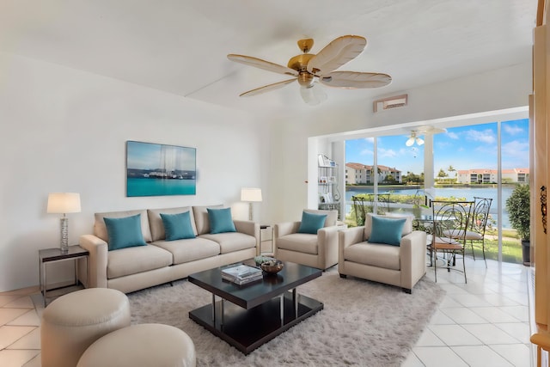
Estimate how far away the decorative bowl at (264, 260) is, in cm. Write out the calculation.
Opposite edges: (254, 261), (275, 258)
Actual size ≈ 22.1 cm
Apparent size = √((275 - 254)² + (261 - 258)²) = 21 px
Focal length ≈ 280 px
Distance from the camera = focal length · actual size / apparent size = 280 · 22.1 / 21 = 294.7 cm
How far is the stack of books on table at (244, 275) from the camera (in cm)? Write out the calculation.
Opposite edges: (222, 278), (261, 269)
Actual size ≈ 37.5 cm
Apparent size = √((261 - 222)² + (278 - 269)²) = 40 px
Distance from the camera = focal length · actual size / apparent size = 280 · 37.5 / 40 = 262.5 cm
